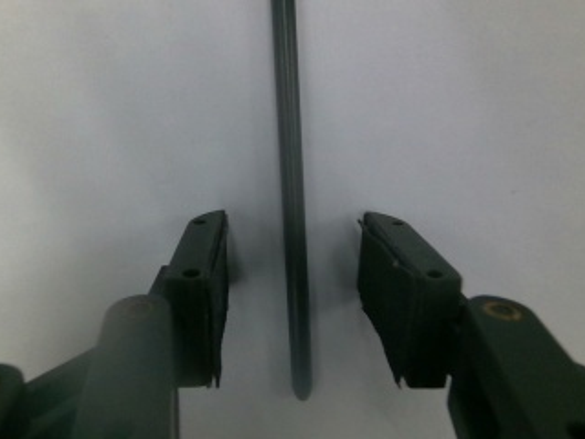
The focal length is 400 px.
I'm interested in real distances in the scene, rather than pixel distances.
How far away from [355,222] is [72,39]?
3.45 inches

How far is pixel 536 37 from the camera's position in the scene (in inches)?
4.10

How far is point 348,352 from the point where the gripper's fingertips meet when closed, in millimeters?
36

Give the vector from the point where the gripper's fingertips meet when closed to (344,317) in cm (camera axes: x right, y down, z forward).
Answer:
(1.5, 2.1, 0.1)

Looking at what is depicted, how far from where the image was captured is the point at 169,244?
107 mm

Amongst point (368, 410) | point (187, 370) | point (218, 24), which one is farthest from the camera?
point (368, 410)

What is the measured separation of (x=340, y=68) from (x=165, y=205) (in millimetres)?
58

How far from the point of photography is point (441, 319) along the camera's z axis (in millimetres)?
71

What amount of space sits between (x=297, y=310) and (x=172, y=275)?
0.163 ft

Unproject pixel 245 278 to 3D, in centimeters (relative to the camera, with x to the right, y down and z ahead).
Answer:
(-1.3, 1.6, 11.0)

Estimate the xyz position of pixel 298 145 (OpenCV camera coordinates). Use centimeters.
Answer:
(0.1, -1.9, 10.1)

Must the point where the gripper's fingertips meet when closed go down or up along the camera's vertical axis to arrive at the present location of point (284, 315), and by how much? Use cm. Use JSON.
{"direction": "down", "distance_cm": 2.1}

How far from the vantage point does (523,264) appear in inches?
4.49

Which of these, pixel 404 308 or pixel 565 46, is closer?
pixel 404 308

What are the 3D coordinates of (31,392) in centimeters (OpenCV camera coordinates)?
(-3.7, 2.5, 5.4)

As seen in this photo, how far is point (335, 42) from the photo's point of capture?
10.1 centimetres

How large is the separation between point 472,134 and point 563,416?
75 millimetres

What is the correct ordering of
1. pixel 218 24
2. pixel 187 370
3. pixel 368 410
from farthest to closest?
pixel 368 410 > pixel 218 24 > pixel 187 370

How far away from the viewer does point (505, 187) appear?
11.0 centimetres

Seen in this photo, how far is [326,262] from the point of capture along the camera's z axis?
0.363 ft

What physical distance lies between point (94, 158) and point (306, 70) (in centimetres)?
6.0

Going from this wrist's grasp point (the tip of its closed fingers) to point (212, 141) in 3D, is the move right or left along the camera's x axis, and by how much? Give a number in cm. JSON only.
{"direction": "left", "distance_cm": 2.0}

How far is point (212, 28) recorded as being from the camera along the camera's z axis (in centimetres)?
9.8

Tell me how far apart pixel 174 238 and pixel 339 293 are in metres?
0.048

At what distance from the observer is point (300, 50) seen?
0.331 feet

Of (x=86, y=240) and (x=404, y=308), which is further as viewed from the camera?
(x=86, y=240)

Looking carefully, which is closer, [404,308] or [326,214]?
[404,308]
